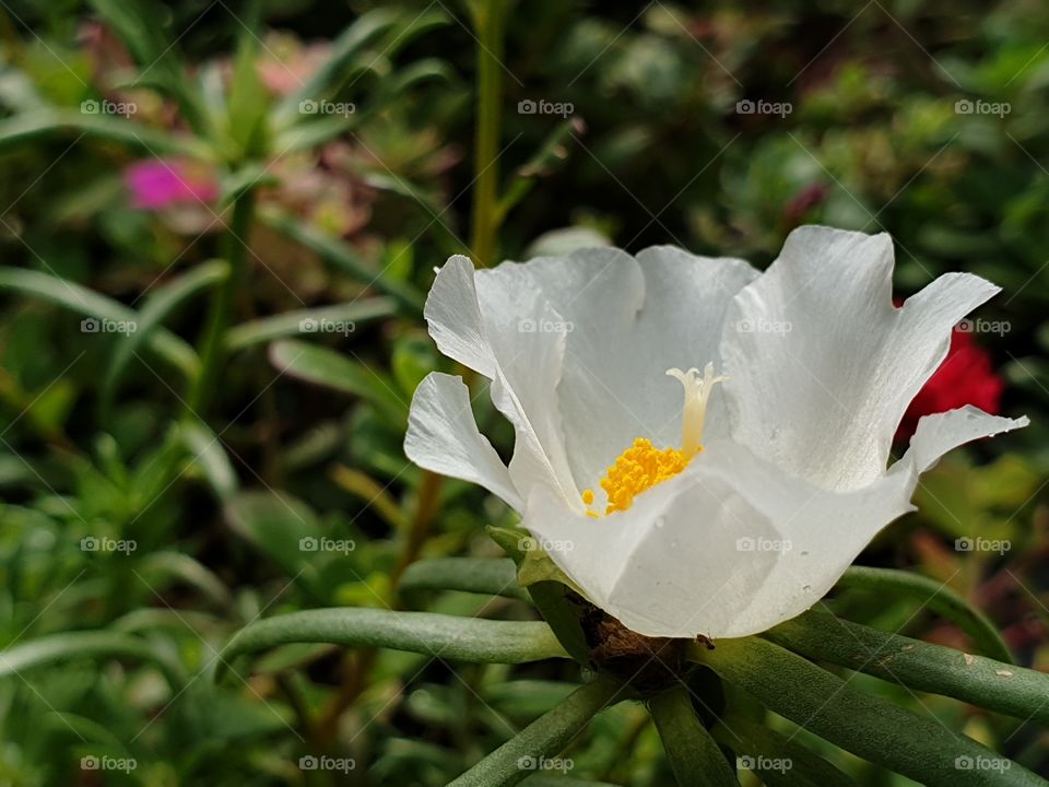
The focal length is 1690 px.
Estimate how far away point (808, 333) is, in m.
0.117
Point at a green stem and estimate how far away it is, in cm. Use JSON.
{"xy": [223, 305], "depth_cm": 15.9}
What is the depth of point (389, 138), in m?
0.203
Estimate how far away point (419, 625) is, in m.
0.112
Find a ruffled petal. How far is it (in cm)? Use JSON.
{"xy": [737, 535], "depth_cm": 10.0}
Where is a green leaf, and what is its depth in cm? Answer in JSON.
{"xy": [404, 634], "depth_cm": 11.2}
